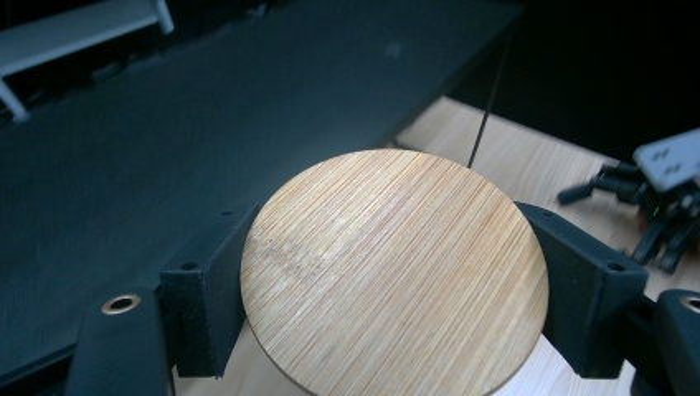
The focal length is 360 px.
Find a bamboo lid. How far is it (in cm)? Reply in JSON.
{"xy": [395, 268], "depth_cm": 8.1}
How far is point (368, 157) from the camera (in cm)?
10.3
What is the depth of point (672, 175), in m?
0.401
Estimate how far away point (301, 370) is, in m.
0.069
